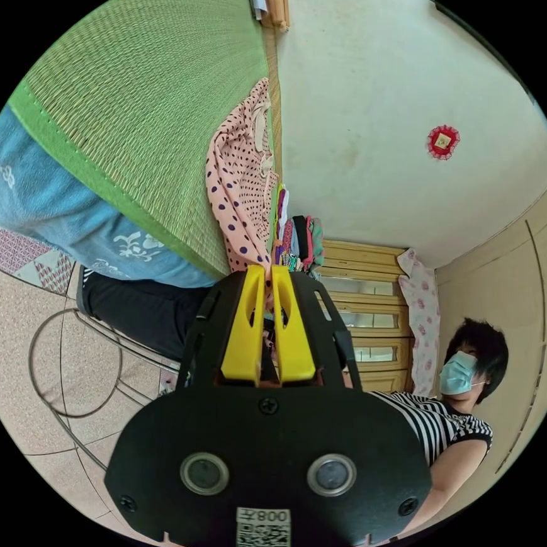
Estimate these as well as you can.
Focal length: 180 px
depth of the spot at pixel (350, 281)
73.8 inches
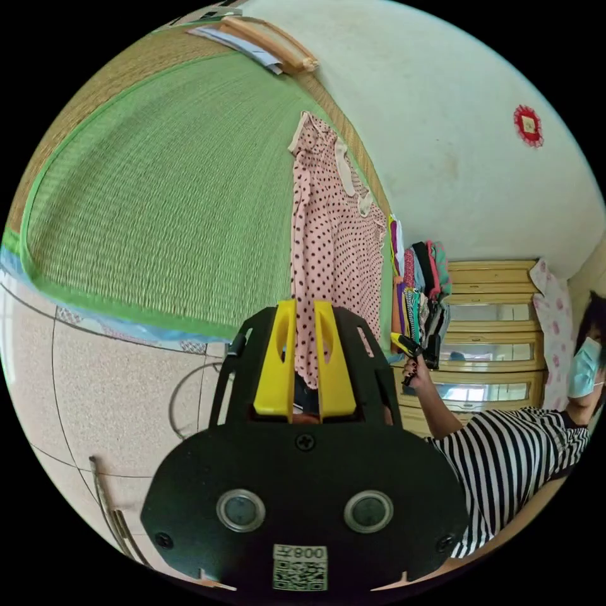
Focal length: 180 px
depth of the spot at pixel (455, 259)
54.2 inches
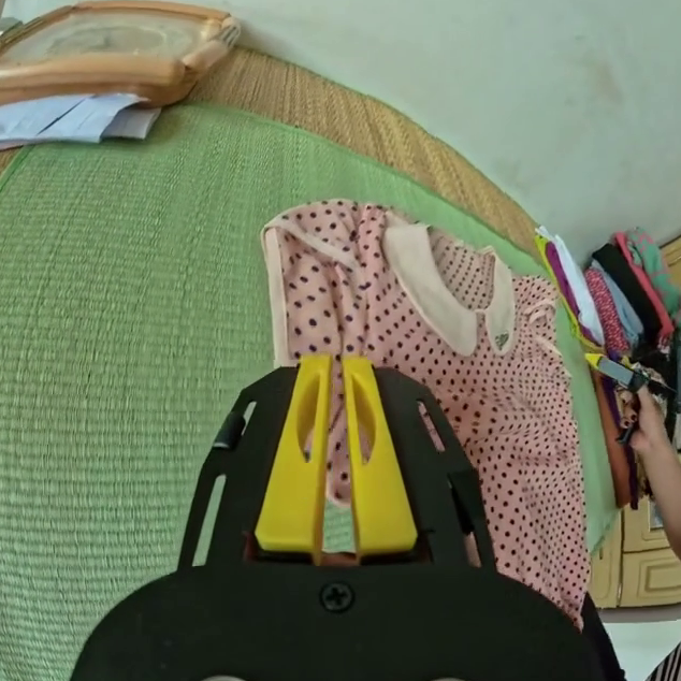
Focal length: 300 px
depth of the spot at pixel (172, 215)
8.6 inches
